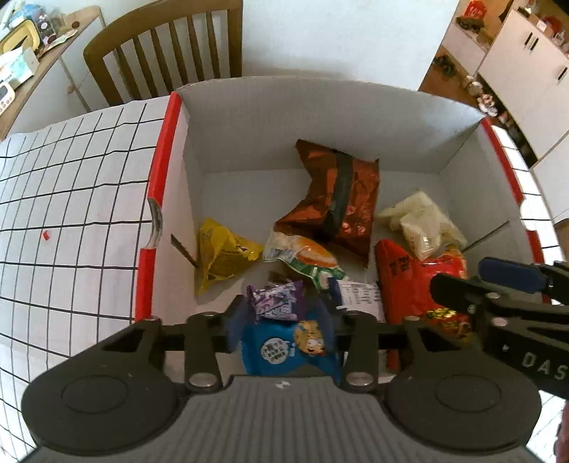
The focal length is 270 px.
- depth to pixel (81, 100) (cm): 52.1
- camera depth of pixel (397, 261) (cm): 19.6
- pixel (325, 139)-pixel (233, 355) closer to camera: pixel (233, 355)
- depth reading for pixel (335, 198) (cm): 20.2
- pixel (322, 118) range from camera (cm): 20.4
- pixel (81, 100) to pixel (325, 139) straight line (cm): 74.2
